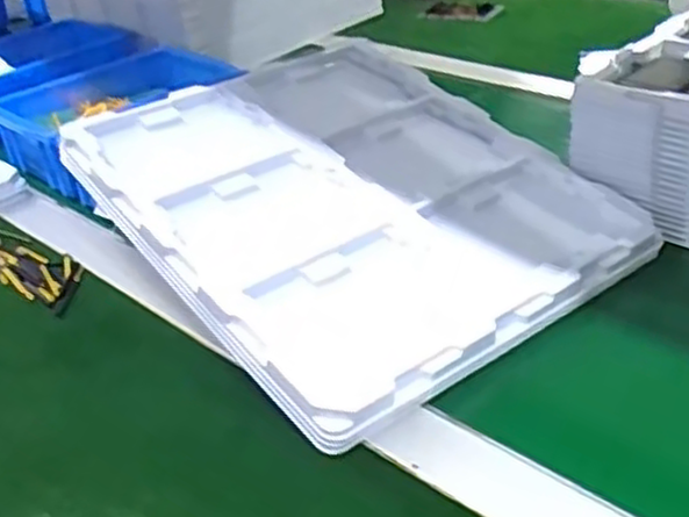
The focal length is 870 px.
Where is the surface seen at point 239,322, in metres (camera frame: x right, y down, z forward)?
(-0.058, 0.035, 0.482)

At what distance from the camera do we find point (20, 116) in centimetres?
78.0

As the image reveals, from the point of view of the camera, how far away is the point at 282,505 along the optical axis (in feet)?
1.358

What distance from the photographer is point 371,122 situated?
65.1 centimetres

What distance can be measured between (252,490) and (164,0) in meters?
0.652

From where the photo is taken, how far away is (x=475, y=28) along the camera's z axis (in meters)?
1.052

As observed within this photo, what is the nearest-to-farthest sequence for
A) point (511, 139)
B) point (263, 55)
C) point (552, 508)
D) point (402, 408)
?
point (552, 508) < point (402, 408) < point (511, 139) < point (263, 55)

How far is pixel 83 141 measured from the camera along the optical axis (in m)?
0.604

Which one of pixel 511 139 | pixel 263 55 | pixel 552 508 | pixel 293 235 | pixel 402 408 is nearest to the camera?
pixel 552 508

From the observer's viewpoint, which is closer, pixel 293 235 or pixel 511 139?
pixel 293 235

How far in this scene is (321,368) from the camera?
0.460m

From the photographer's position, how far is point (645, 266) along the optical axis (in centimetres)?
57.3

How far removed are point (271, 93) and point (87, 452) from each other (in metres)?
0.324

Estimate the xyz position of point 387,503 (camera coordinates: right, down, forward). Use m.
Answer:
(0.020, 0.116, 0.417)

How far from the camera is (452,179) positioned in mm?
609

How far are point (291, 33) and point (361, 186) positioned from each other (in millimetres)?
479

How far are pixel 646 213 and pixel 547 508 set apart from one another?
249 mm

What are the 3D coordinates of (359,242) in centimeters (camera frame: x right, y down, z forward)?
(1.0, -1.0, 54.5)

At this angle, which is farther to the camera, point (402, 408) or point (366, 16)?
point (366, 16)

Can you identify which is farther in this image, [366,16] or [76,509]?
[366,16]

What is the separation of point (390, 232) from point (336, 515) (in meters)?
0.199

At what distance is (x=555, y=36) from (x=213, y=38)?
0.419 metres

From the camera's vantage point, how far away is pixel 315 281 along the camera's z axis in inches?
20.28
